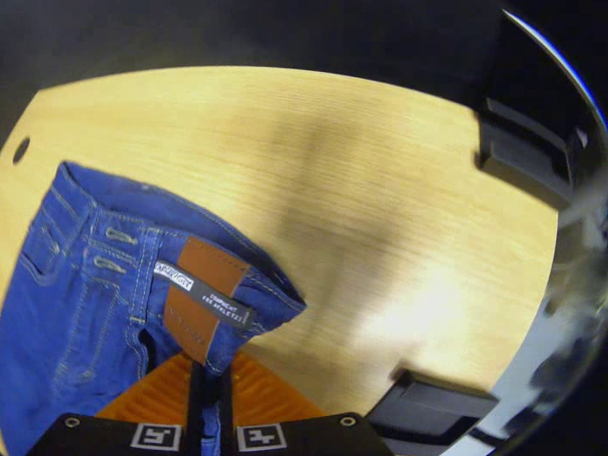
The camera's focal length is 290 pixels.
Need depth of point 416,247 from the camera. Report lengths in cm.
approximately 14.8 cm
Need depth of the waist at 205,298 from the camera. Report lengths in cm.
approximately 10.6 cm
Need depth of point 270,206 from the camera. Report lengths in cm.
approximately 16.3 cm
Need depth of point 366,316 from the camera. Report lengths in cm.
approximately 14.2 cm
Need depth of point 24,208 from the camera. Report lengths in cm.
approximately 19.8 cm
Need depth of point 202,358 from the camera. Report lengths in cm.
approximately 10.4 cm
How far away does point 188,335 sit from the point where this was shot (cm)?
approximately 10.7 cm
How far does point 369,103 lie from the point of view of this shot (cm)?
approximately 17.4 cm
